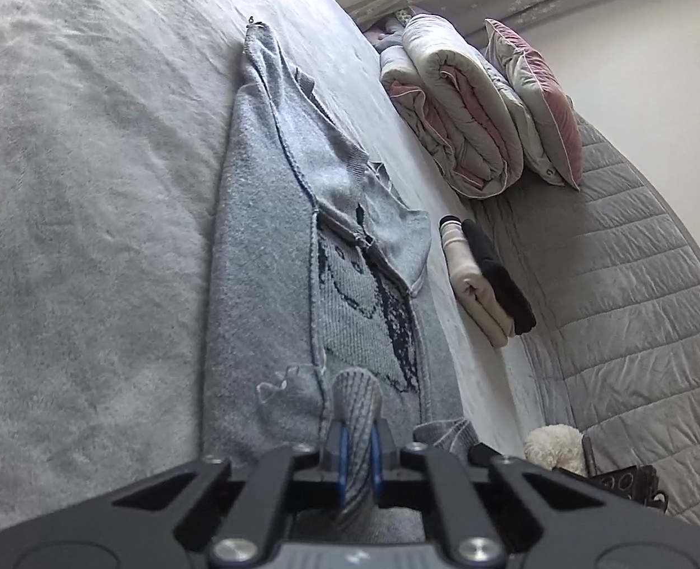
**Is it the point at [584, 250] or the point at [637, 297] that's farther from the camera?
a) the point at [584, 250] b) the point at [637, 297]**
a)

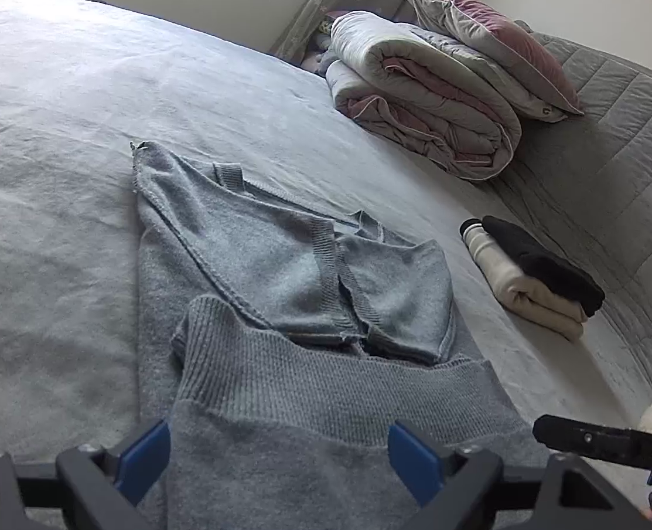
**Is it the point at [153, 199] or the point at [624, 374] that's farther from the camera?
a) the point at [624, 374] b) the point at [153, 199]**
a)

